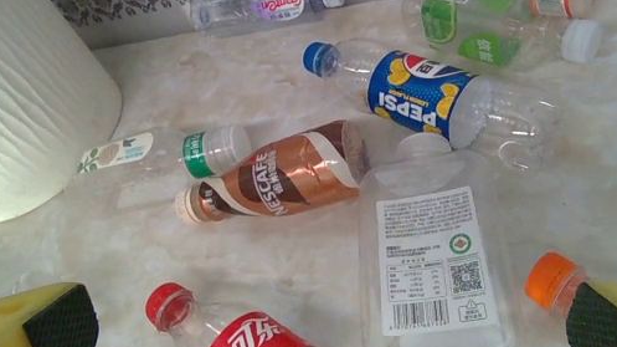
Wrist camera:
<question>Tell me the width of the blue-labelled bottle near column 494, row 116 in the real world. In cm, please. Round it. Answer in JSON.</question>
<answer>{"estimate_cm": 5}</answer>
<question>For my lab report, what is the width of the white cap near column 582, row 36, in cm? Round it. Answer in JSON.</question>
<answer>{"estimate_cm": 3}</answer>
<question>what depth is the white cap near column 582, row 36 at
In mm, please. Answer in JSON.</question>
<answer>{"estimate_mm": 358}</answer>
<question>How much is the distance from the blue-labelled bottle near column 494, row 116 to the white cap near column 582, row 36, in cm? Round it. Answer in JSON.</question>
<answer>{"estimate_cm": 10}</answer>
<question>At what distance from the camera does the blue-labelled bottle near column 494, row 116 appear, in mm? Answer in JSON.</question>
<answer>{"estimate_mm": 327}</answer>
